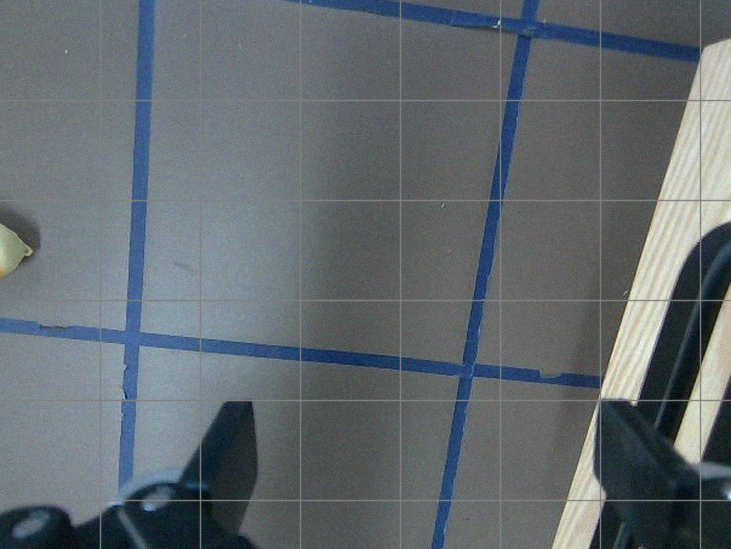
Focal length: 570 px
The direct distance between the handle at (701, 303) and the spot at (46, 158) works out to 38.5 cm.
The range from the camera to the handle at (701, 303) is 16.1 cm.
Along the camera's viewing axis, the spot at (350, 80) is 37.3 cm out.
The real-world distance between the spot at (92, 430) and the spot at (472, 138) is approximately 34.0 cm.
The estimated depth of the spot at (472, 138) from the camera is 38.1 cm.
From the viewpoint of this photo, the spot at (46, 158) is 37.8 cm away.
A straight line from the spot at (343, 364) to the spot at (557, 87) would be 24.1 cm long.
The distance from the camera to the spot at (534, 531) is 44.2 cm.
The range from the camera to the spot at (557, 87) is 37.6 cm.
